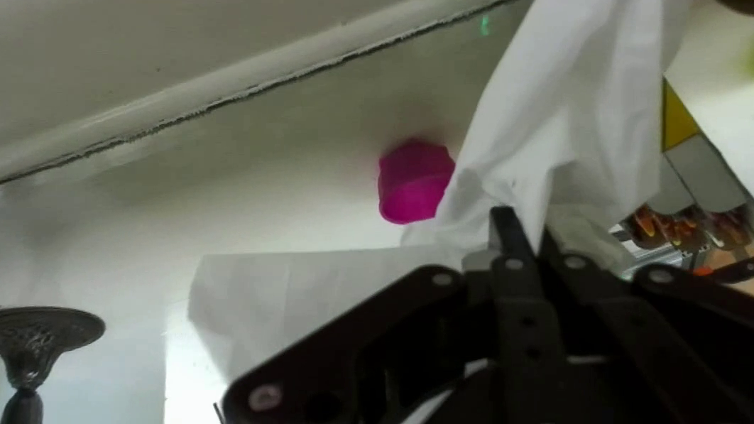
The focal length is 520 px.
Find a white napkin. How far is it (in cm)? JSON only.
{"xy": [564, 133], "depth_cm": 15.0}
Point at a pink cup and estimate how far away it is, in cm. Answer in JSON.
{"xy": [418, 165], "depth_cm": 31.9}
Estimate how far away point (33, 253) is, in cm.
33.3
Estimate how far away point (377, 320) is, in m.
0.105
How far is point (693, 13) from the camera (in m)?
0.291
